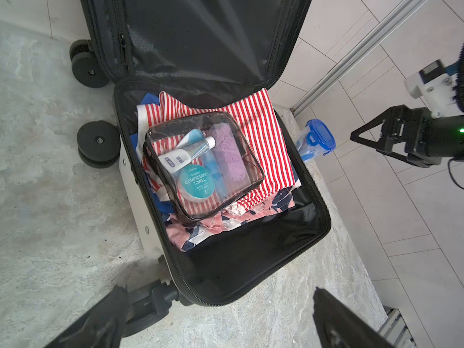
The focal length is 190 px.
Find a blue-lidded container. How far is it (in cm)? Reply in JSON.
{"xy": [315, 141], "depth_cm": 45.9}
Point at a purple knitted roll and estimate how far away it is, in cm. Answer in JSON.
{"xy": [226, 151], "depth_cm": 35.0}
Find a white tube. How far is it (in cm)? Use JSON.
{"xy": [174, 160], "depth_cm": 29.4}
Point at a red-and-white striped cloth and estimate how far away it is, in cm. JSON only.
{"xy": [251, 111], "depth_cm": 40.5}
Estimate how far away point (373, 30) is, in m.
0.589
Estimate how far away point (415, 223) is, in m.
0.561
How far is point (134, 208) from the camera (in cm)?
28.1
